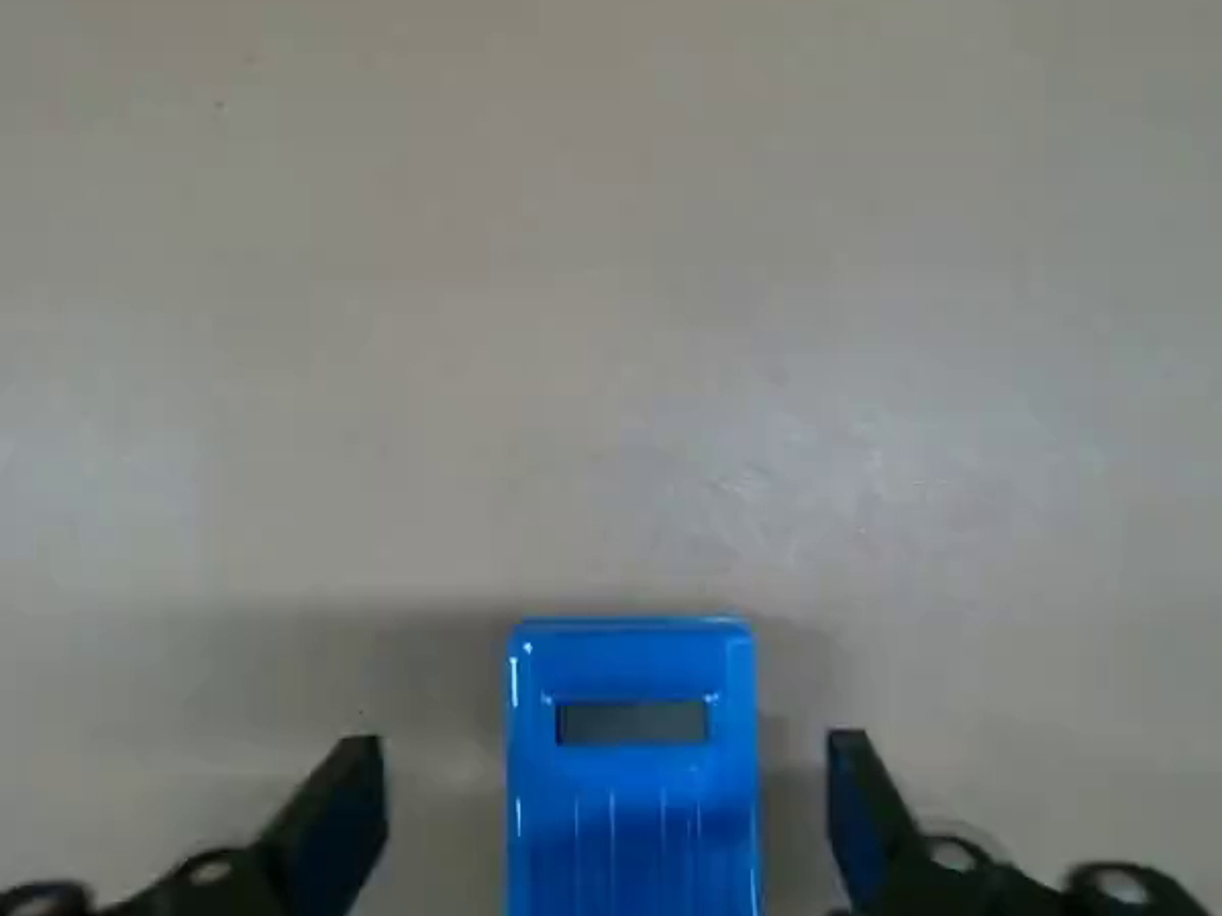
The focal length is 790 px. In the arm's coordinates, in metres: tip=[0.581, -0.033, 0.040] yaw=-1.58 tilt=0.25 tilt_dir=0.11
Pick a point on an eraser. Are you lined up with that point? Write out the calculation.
Eraser: pixel (635, 788)
Spot straight below the gripper: (612, 741)
Offset right in the picture ≈ 0.005 m
Offset up in the picture ≈ -0.009 m
Picture right, in the arm's axes = (cos(yaw), sin(yaw)) = (cos(-1.58), sin(-1.58)) = (-0.009, -1.000)
Picture up, in the arm's axes = (-sin(yaw), cos(yaw)) = (1.000, -0.009)
Move = offset right · picture right + offset up · picture up = 0.005 · (-0.009, -1.000) + (-0.009) · (1.000, -0.009) = (-0.009, -0.005) m
Goal = tip + move = (0.581, -0.033) + (-0.009, -0.005) = (0.572, -0.038) m
Distance to move = √((-0.009)² + (-0.005)²) = 0.010 m
Lined up (within 0.02 m)? 0.010 < 0.02, so yes
